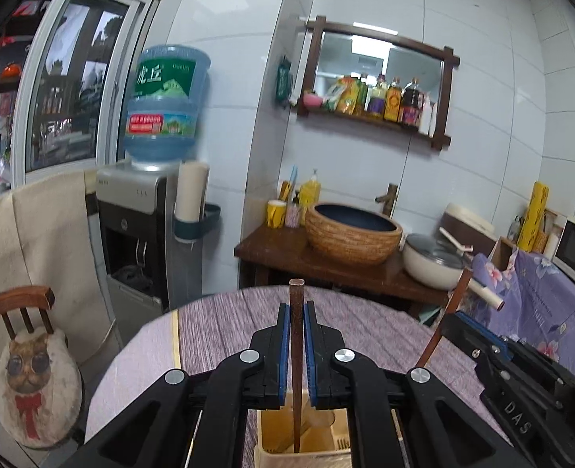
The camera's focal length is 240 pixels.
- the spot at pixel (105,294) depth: 77.7 cm.
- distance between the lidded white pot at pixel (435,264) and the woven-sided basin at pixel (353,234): 29.6 cm.
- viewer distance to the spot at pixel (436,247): 77.8 cm.
